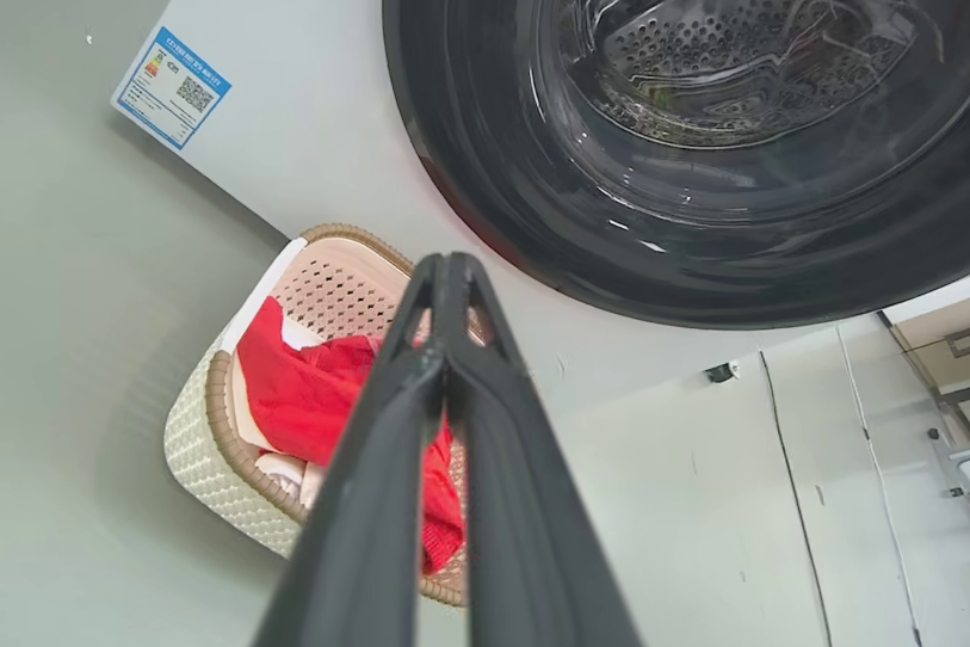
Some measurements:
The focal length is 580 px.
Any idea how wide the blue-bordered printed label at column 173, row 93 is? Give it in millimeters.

Around 70mm

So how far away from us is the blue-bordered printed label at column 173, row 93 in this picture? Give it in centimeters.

Around 50.6cm

